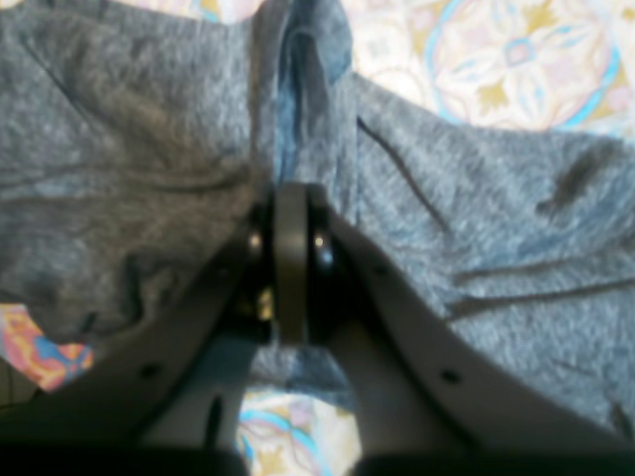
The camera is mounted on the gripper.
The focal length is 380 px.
lens-to-t-shirt seen at column 514, row 247 distance (cm): 18.7
distance pixel column 455, row 52 to pixel column 82, row 167 (cm): 20.1
straight-line distance the t-shirt seen at column 514, row 247 to pixel column 55, row 145 (cm): 23.9
3D distance between pixel column 541, row 228 and pixel column 126, row 122 (cm): 21.1
